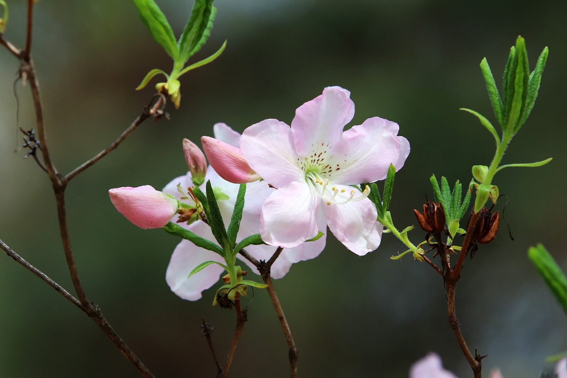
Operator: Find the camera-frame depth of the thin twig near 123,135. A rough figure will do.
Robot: 8 in
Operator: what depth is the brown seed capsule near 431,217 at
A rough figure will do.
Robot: 8 in
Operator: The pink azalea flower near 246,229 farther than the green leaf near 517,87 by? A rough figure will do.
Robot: 2 in
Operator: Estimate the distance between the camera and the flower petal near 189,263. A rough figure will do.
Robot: 10 in
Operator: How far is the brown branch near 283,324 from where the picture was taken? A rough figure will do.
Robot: 9 in
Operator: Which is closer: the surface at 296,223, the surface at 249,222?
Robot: The surface at 296,223
